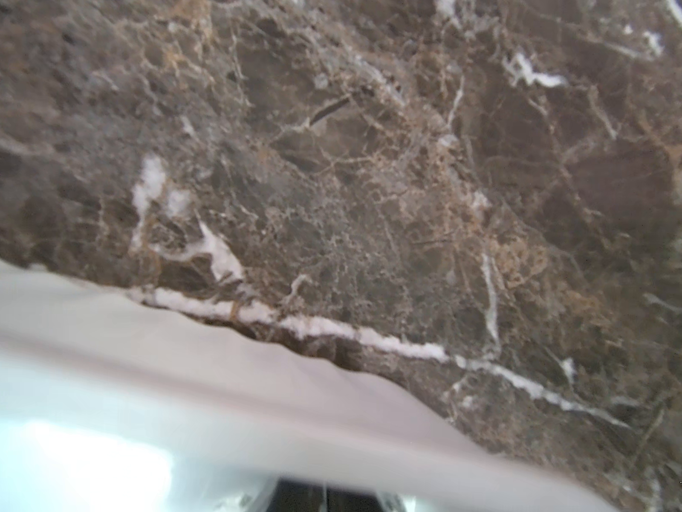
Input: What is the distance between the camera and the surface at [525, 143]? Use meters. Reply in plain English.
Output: The surface at [525, 143] is at a depth of 0.126 m.
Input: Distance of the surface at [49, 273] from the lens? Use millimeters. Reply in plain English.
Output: The depth of the surface at [49, 273] is 77 mm.
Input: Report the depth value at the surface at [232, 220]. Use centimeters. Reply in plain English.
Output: The surface at [232, 220] appears at a camera distance of 9.2 cm.
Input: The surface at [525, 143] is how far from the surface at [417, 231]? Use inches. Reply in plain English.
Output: The segment joining the surface at [417, 231] and the surface at [525, 143] has a length of 2.4 in.
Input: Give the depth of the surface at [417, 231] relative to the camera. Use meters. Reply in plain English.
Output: Looking through the camera, the surface at [417, 231] is about 0.112 m away.
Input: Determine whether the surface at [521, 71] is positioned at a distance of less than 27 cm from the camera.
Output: Yes
